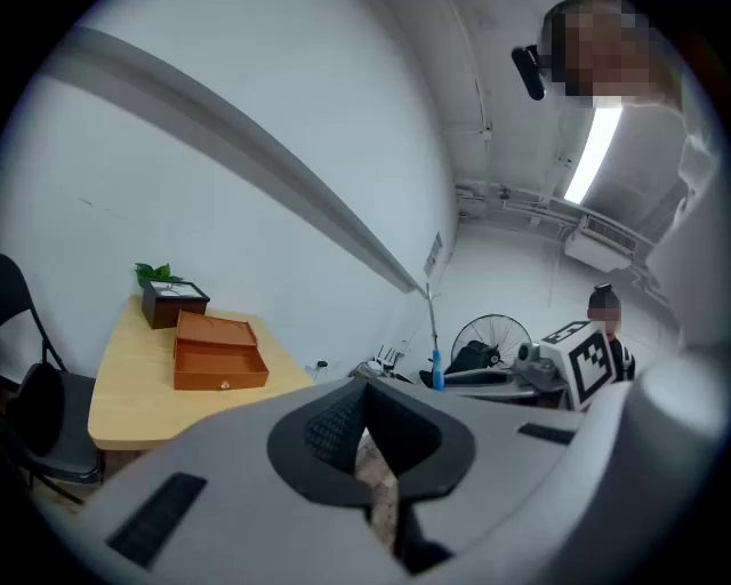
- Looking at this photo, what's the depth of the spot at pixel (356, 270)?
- ~1.4 m
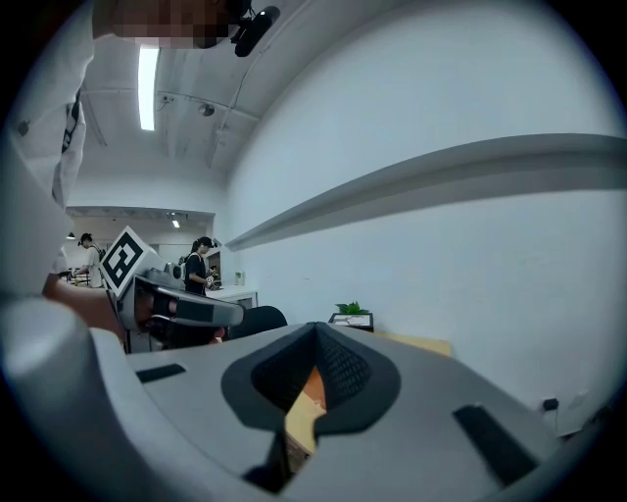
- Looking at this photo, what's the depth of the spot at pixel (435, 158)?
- ~0.4 m
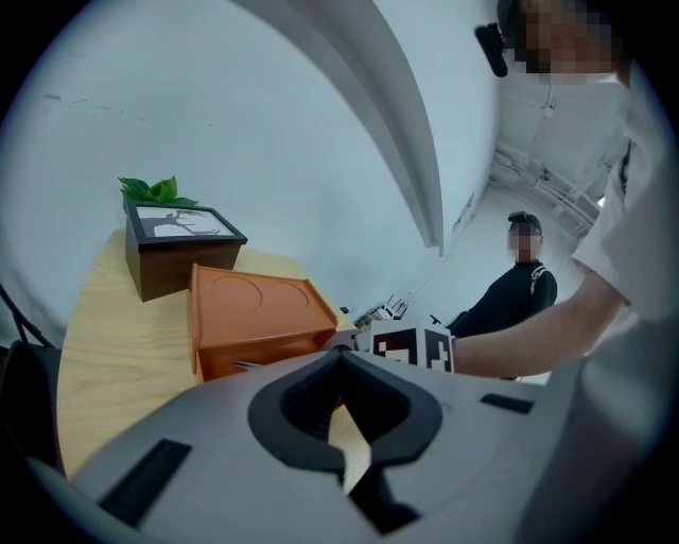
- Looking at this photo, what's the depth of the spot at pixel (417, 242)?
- ~1.6 m
